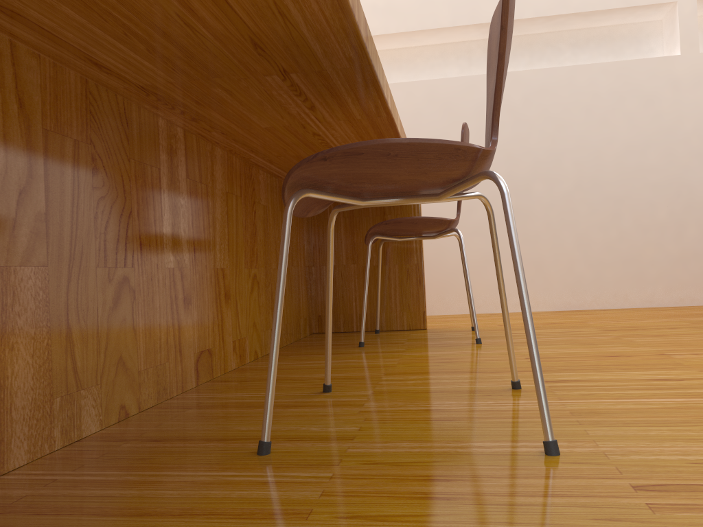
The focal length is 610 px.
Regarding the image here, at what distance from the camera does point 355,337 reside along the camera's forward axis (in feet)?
7.22

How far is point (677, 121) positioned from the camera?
2.93 m

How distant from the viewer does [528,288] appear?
3029 mm

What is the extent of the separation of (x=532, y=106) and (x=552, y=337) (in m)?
1.54

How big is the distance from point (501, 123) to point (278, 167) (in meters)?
1.63

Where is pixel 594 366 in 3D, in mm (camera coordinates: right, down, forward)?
(531, 226, 1329)

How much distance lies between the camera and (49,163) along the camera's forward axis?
0.87 metres

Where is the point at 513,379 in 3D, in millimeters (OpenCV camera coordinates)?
(299, 214, 1126)

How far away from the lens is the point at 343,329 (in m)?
2.40

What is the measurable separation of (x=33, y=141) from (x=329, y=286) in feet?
1.79

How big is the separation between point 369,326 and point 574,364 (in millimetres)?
1104

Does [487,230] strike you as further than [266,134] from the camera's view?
Yes

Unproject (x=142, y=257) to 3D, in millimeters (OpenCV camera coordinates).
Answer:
(-383, -11, 1115)

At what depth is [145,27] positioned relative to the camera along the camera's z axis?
79 centimetres

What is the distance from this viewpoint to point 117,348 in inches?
40.1

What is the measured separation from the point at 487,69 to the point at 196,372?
0.86 meters

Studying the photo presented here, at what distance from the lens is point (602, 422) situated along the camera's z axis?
86cm

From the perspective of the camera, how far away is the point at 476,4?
3.09 metres

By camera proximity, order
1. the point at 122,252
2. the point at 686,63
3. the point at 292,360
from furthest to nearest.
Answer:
1. the point at 686,63
2. the point at 292,360
3. the point at 122,252

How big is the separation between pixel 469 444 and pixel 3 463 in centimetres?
58

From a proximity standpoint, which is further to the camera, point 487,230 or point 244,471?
point 487,230

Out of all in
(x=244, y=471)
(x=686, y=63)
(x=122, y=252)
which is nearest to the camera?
(x=244, y=471)

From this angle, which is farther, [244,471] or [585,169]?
[585,169]
